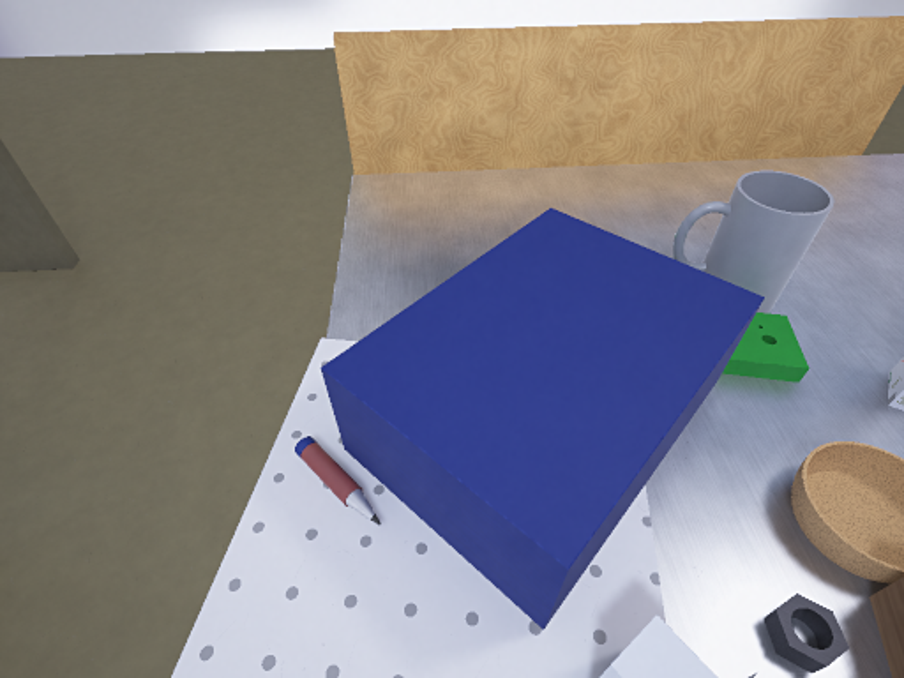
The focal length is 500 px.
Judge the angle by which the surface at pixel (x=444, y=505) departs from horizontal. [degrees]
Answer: 90
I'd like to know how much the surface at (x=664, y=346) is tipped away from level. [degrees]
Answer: 0
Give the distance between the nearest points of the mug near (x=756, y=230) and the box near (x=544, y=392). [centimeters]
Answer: 8.7
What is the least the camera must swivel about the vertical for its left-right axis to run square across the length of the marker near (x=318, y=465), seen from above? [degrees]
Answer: 45
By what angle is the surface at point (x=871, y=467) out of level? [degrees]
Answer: 78
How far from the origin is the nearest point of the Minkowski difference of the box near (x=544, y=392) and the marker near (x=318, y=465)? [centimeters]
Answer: 1.3
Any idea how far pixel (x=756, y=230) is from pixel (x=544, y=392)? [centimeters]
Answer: 27.0
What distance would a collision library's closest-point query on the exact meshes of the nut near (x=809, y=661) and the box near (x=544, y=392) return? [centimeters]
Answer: 9.3
